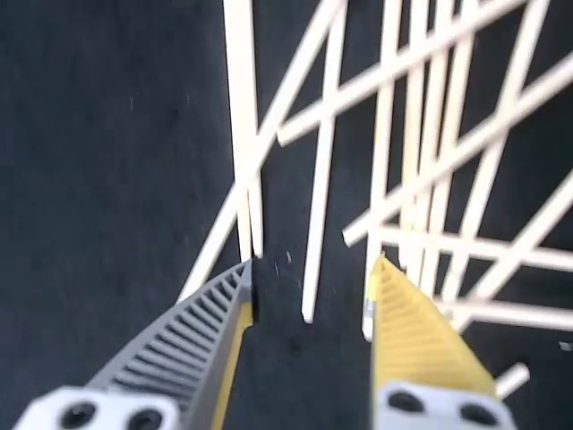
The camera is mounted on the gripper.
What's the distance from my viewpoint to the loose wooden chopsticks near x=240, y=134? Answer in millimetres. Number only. 175
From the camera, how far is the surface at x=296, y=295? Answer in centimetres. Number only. 19.2
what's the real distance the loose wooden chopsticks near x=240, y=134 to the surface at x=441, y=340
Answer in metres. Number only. 0.115
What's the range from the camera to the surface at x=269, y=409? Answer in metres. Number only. 0.213
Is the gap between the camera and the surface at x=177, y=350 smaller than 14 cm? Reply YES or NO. YES.
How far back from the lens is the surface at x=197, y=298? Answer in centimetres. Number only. 11.0
